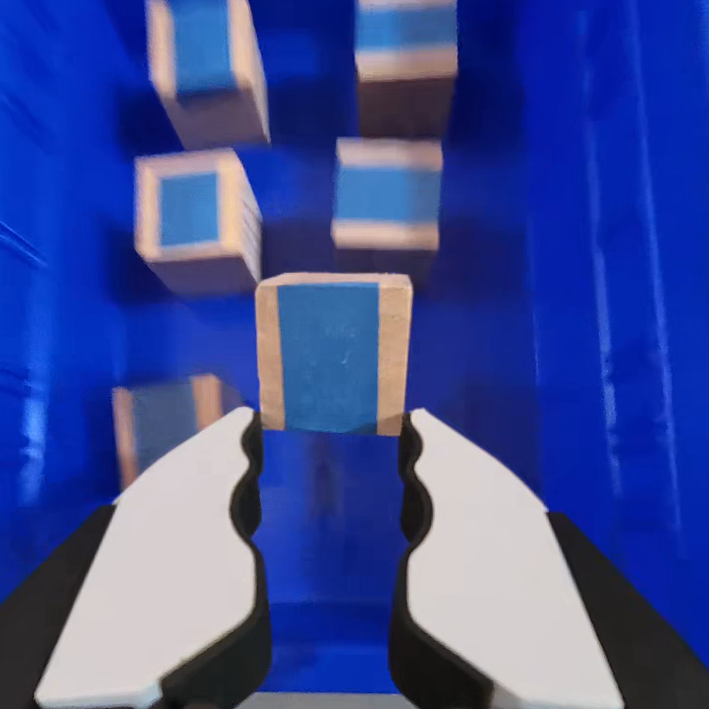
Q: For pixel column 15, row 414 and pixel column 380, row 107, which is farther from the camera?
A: pixel column 380, row 107
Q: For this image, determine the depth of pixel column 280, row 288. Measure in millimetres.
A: 128 mm
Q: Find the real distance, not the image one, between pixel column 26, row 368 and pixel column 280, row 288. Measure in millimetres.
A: 105 mm
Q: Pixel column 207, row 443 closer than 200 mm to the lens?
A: yes
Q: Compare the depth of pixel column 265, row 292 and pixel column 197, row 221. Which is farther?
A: pixel column 197, row 221
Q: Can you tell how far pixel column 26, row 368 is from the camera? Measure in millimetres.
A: 171 mm
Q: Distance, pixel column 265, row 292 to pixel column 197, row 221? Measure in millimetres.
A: 88 mm
